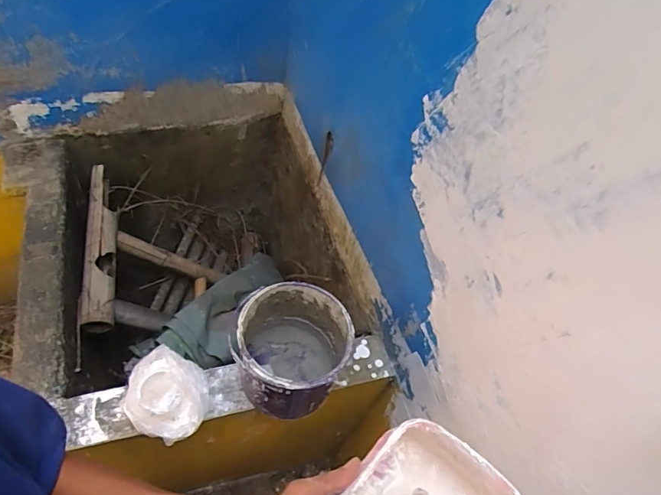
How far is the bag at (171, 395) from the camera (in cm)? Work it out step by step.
Edges: (188, 360), (144, 435)
Physical size ≈ 15.3 cm
Size in the image = √((188 − 144)² + (435 − 360)²) = 87 px
Focal length ≈ 450 px
Distance from the camera = focal length × physical size / size in the image = 450 × 15.3 / 87 = 79.1 cm
